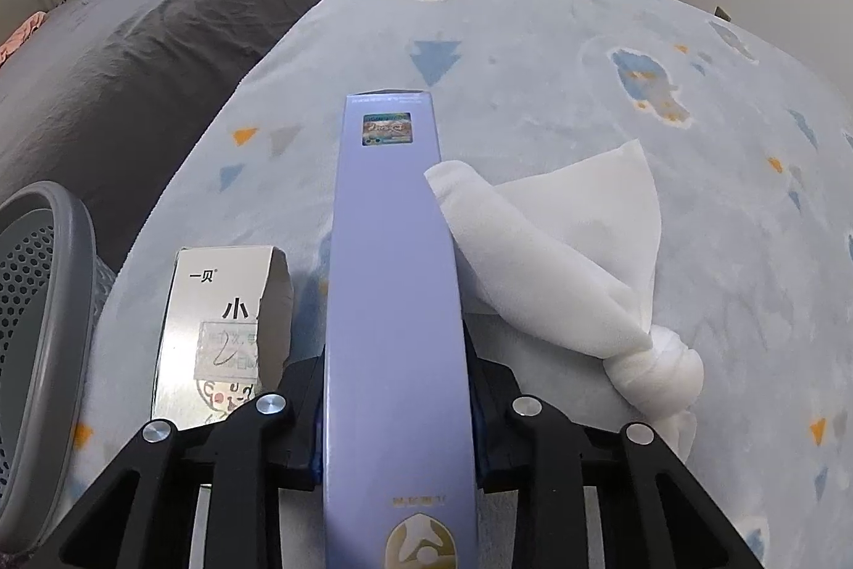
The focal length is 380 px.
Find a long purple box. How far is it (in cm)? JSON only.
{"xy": [395, 319], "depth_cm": 8.7}
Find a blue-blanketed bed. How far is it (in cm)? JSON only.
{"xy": [580, 73], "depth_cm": 20.2}
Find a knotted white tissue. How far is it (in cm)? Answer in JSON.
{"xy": [550, 258], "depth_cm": 9.1}
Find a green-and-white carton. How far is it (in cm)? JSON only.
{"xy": [210, 331], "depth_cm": 10.4}
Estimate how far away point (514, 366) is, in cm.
11.9
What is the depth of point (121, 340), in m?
0.133
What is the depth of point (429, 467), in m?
0.068
